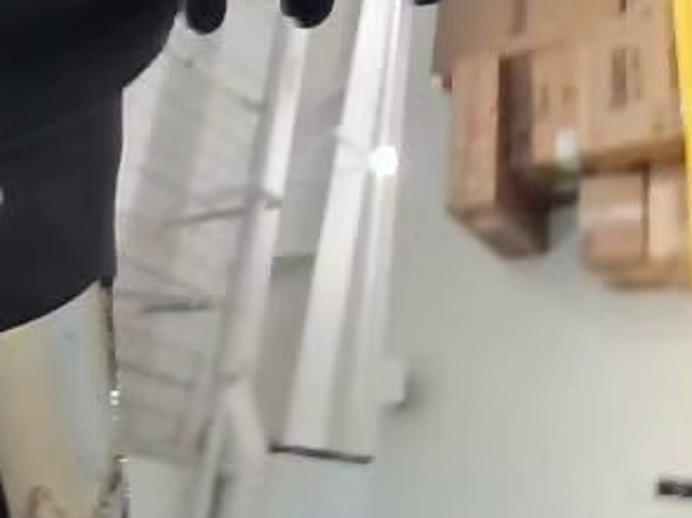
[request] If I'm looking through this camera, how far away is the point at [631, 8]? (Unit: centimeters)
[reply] Roughly 188.9 cm.
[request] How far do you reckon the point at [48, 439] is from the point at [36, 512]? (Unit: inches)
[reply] About 0.8 in apart.
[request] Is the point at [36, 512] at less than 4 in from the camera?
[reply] nope
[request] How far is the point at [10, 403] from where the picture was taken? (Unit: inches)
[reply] 5.1 in.
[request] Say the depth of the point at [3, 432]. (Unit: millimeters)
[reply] Somewhere near 132 mm.
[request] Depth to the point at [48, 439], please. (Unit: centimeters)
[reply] Around 13.9 cm.
